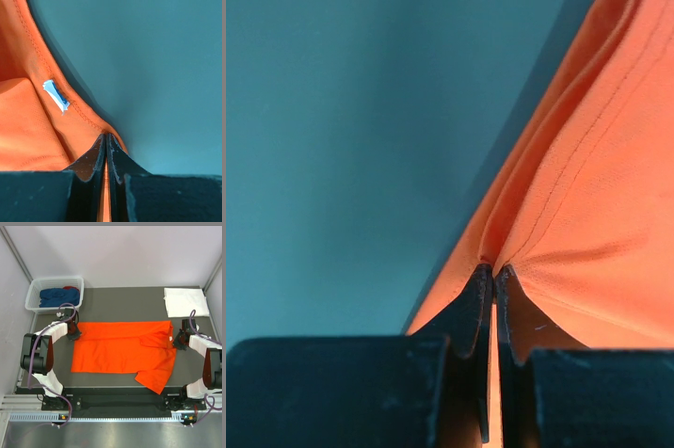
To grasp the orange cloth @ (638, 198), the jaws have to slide right.
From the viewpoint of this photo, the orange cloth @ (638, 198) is 15 cm away.
